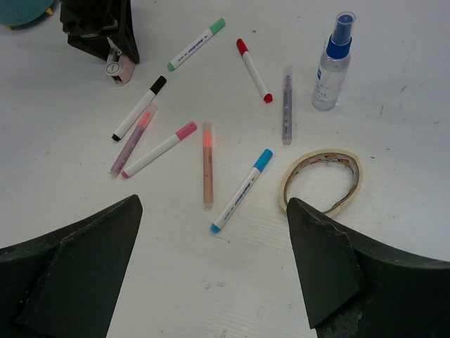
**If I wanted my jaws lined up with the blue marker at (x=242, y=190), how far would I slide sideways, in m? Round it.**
0.03 metres right

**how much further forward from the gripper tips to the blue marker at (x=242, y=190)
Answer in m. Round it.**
0.12 metres

